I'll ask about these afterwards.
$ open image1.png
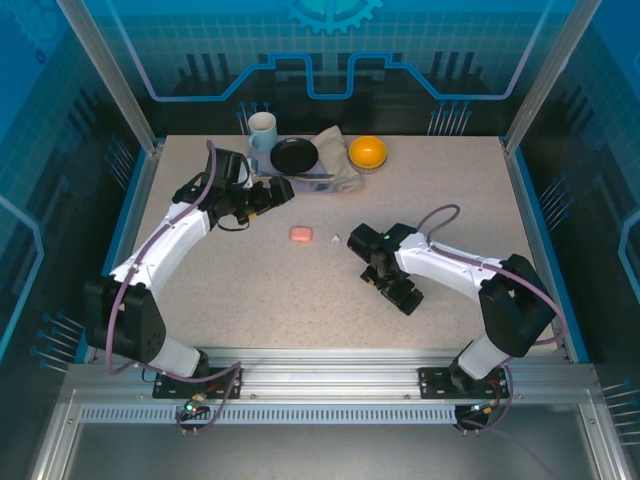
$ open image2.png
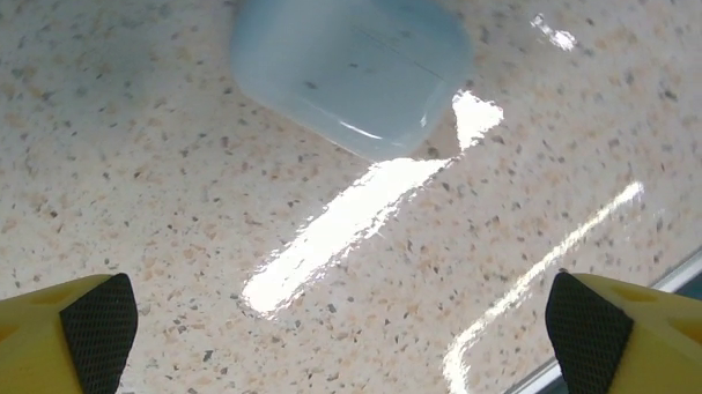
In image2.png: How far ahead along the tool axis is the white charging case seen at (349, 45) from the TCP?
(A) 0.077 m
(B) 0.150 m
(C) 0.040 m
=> C
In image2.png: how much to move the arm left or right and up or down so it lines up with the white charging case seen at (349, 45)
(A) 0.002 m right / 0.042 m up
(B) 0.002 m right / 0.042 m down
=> A
